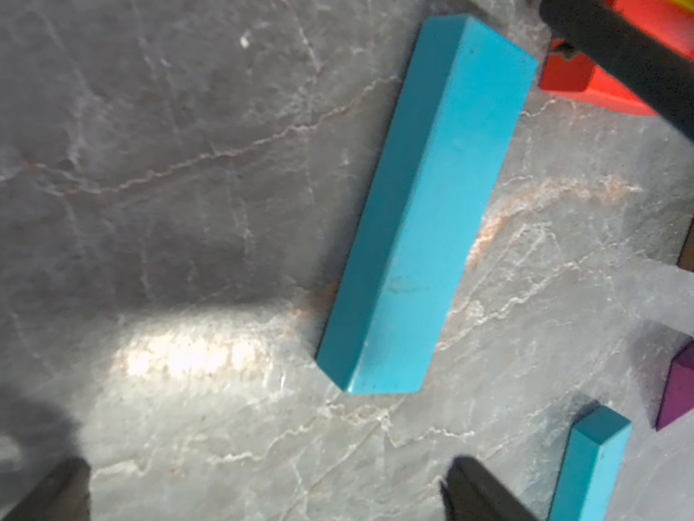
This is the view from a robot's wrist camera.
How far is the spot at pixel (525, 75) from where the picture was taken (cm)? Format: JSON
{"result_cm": 12.0}

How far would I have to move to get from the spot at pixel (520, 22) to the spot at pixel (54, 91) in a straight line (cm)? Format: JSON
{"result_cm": 12.5}

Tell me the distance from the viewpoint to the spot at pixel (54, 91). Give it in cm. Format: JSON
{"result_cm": 6.7}

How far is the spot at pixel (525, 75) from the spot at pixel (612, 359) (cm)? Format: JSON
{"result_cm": 19.1}

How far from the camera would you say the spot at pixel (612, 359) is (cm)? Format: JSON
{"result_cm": 26.3}

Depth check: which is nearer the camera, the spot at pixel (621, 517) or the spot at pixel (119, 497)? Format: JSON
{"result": "spot at pixel (119, 497)"}

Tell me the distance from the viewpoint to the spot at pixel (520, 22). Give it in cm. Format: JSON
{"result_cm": 13.5}

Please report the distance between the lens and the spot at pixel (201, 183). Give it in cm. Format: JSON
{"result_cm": 8.9}

